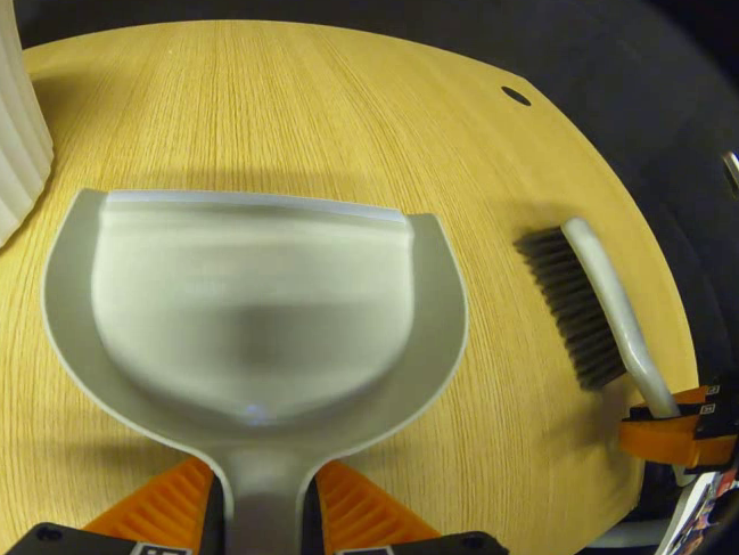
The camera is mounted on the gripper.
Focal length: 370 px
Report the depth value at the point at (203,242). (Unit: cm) About 14.1 centimeters from the camera.
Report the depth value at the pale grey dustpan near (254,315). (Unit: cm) About 14.0 centimeters from the camera.
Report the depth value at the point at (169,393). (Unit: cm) About 11.3 centimeters from the camera.
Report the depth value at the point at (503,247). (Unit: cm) About 23.1 centimeters from the camera.
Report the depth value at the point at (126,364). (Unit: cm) About 11.0 centimeters from the camera.
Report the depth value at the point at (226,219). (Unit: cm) About 14.5 centimeters from the camera.
